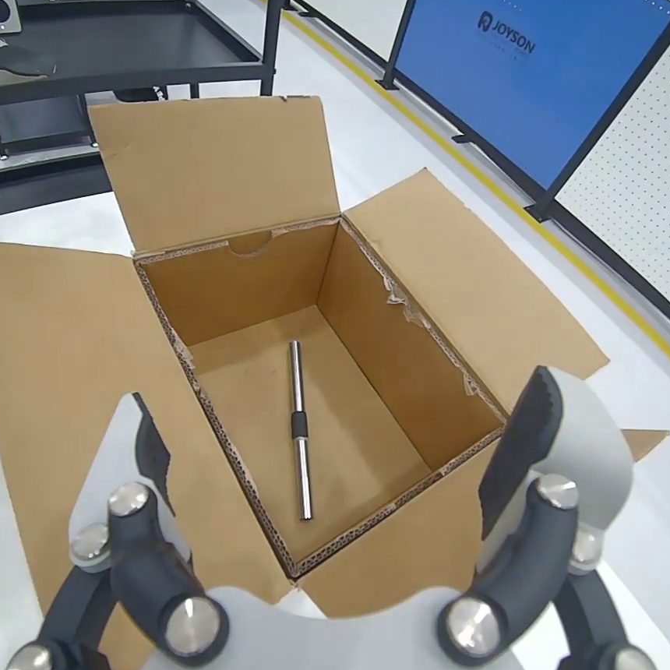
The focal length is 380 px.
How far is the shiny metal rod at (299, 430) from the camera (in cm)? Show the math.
Actual size ≈ 21.3 cm
Endpoints: (294, 340), (304, 520)
Apparent size = sqrt((304 - 294)^2 + (520 - 340)^2) = 180 px
Distance from the camera = focal length * actual size / apparent size = 380 * 21.3 / 180 = 45.0 cm
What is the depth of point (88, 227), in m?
0.539
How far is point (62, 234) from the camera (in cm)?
51.9
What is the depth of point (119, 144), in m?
0.304
